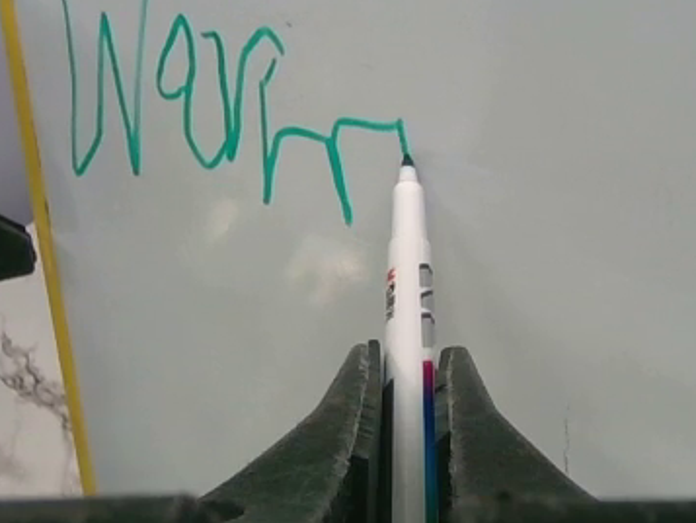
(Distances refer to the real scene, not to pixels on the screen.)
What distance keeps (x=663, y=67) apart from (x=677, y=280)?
0.161 feet

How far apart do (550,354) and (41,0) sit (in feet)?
0.60

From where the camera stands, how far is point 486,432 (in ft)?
0.33

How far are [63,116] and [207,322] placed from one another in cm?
8.0

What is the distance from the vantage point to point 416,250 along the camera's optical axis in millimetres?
166

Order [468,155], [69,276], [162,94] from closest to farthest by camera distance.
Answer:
[468,155], [162,94], [69,276]

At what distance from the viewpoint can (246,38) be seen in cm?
21.2

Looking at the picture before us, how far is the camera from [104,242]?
0.856 feet

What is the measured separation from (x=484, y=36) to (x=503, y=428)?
10.5 cm

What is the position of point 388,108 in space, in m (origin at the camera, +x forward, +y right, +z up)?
(0.195, 0.011, 0.039)

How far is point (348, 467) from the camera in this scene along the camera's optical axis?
0.09 metres

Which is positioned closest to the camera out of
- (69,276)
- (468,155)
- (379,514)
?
(379,514)

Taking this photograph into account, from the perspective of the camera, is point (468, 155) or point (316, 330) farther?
point (316, 330)

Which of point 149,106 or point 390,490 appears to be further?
point 149,106

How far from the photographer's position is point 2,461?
1.422 feet

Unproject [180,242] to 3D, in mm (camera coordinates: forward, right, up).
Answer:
(246, -51, 6)

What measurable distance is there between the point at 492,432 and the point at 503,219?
9.3 centimetres

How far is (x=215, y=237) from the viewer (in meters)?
0.24

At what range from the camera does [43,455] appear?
43.0cm

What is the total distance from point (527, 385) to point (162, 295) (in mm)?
123

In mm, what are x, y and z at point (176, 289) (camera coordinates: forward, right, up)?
(252, -53, -9)

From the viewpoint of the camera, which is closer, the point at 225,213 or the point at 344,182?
the point at 344,182

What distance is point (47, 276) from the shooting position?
10.89 inches
